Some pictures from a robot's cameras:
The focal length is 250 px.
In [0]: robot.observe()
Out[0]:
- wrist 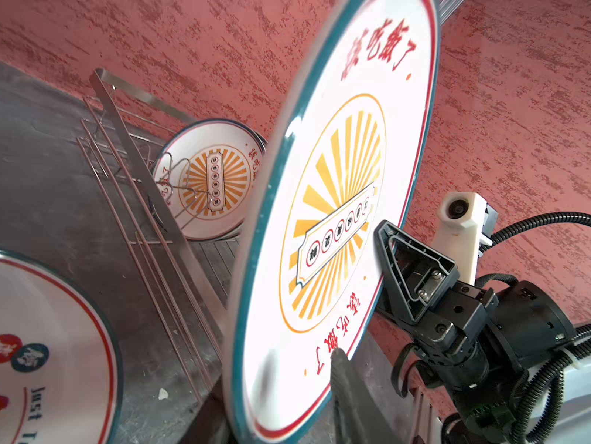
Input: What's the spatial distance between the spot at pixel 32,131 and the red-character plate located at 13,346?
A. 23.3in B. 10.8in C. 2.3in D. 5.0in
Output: B. 10.8in
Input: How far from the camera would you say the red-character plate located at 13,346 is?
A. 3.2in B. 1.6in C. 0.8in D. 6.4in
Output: D. 6.4in
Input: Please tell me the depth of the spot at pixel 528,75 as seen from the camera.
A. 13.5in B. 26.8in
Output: B. 26.8in
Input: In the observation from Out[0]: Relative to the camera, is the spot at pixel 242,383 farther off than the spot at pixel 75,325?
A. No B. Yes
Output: A. No
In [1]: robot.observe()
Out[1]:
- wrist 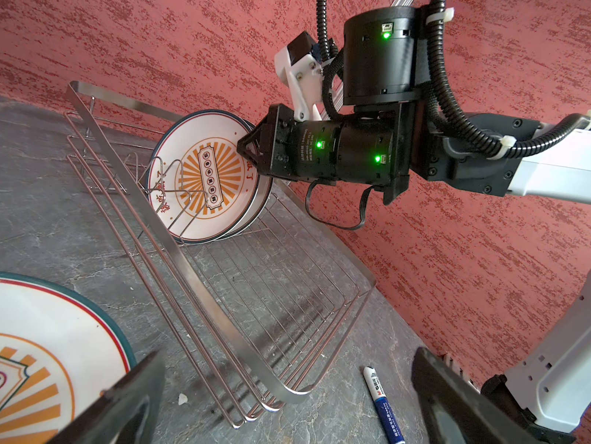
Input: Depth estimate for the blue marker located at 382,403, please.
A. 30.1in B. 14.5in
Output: B. 14.5in
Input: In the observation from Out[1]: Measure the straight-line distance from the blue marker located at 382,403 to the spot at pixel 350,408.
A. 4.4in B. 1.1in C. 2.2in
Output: C. 2.2in
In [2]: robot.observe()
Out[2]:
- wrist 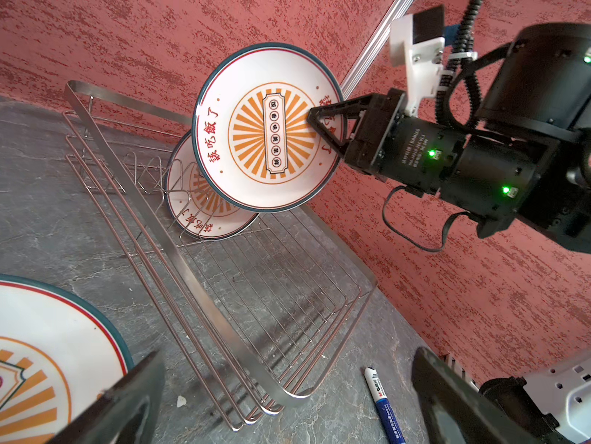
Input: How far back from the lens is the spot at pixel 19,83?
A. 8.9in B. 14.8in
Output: B. 14.8in
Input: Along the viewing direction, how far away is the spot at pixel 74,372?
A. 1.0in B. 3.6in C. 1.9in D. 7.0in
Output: D. 7.0in
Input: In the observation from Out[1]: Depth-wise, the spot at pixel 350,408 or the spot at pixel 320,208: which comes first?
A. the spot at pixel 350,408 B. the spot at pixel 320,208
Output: A. the spot at pixel 350,408
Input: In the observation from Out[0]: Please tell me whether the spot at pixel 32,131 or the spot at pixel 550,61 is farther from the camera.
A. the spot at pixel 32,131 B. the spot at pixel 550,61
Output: B. the spot at pixel 550,61
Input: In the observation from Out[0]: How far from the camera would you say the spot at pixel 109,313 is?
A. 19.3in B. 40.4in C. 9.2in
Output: C. 9.2in
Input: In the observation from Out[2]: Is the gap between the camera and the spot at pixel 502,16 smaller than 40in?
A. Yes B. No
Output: A. Yes
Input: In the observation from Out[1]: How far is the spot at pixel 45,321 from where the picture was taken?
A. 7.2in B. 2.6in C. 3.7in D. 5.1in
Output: A. 7.2in
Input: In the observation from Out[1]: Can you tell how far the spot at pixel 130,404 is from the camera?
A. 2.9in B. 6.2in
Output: A. 2.9in
